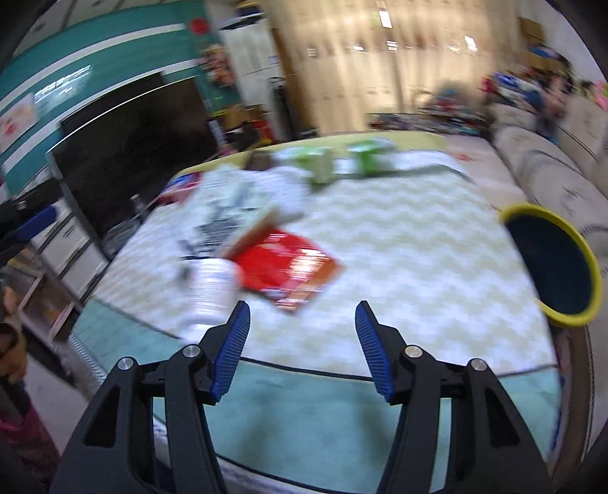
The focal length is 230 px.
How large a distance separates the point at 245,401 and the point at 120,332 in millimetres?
207

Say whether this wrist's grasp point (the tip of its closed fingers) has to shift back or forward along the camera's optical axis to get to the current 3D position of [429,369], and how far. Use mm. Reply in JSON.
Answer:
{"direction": "back", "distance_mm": 67}

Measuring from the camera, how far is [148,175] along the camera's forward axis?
4.802ft

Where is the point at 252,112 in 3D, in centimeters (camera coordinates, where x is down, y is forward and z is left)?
(-140.2, 206.6, 50.6)

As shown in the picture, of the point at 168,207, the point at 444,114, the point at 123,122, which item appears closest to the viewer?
the point at 168,207

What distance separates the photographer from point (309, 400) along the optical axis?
13.4cm

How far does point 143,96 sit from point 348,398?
2076 millimetres

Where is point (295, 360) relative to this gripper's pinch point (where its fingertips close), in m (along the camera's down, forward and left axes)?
(0.045, 0.029, 0.006)

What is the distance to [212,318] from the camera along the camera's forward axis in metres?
0.16

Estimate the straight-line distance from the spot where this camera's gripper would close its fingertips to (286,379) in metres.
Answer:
0.06

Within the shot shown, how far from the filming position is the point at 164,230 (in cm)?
37.8

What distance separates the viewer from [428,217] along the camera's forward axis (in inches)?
9.22

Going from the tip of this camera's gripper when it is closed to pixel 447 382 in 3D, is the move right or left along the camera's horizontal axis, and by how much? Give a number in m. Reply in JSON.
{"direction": "right", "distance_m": 0.049}

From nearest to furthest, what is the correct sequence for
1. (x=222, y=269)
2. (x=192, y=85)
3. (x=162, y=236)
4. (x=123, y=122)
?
1. (x=222, y=269)
2. (x=162, y=236)
3. (x=123, y=122)
4. (x=192, y=85)

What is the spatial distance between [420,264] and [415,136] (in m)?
0.30

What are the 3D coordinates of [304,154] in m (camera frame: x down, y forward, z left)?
(-0.133, 0.308, -0.004)

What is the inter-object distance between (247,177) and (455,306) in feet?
0.80

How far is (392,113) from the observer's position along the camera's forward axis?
2.24m

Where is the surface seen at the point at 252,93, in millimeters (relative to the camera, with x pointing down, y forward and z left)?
(-1726, 2134, 543)

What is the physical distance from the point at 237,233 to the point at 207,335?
0.532 feet

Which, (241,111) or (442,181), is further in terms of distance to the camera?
(241,111)

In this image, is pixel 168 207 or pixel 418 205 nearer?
pixel 418 205

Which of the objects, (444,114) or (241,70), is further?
(241,70)

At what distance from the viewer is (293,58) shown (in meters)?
2.12

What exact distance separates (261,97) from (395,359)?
2.75 metres

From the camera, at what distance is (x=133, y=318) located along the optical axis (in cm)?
23.0

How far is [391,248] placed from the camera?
8.48 inches
